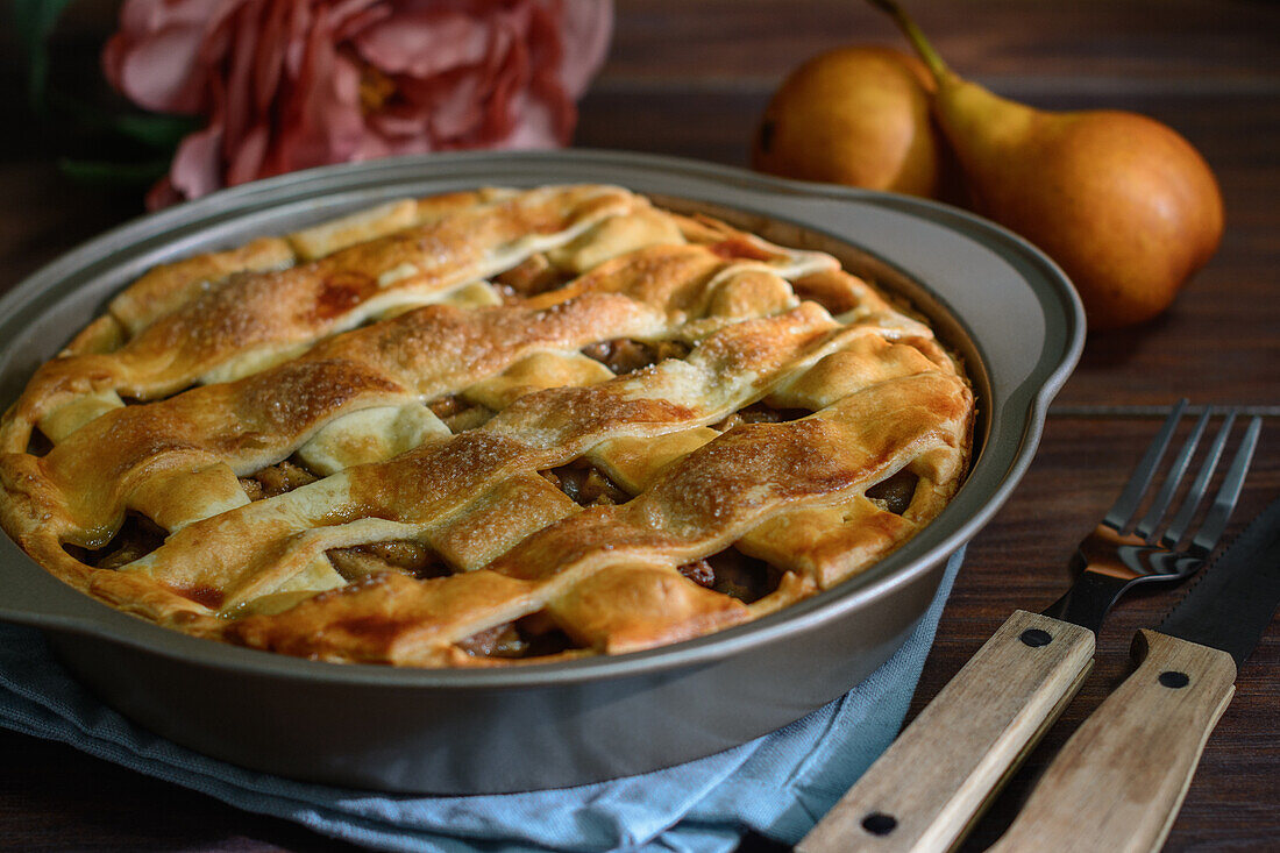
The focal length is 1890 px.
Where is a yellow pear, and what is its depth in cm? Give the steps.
Pixel: (854, 123)
Edge pixels: (760, 121), (932, 125)
Span in the image = sqrt((932 - 760)^2 + (125 - 121)^2) = 172 px
Real span: about 6.0 cm
Distance from the camera = focal length * real span / span in the image = 1890 * 6.0 / 172 = 65.9 cm
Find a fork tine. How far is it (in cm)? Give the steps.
Pixel: (1228, 491)
Edge pixels: (1203, 549), (1259, 418)
Span in the image = sqrt((1259 - 1203)^2 + (549 - 418)^2) = 142 px
Real span: about 4.1 cm
Distance from the camera = focal length * real span / span in the image = 1890 * 4.1 / 142 = 54.6 cm
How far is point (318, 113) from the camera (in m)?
0.677
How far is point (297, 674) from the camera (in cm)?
42.4
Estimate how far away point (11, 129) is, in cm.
82.9
